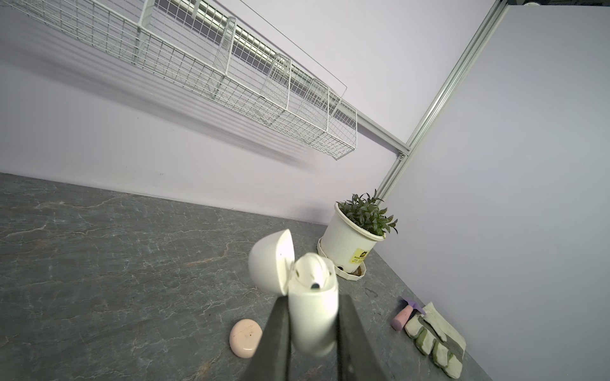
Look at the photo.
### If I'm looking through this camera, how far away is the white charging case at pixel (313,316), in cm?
8 centimeters

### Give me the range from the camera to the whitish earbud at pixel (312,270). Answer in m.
0.08 meters

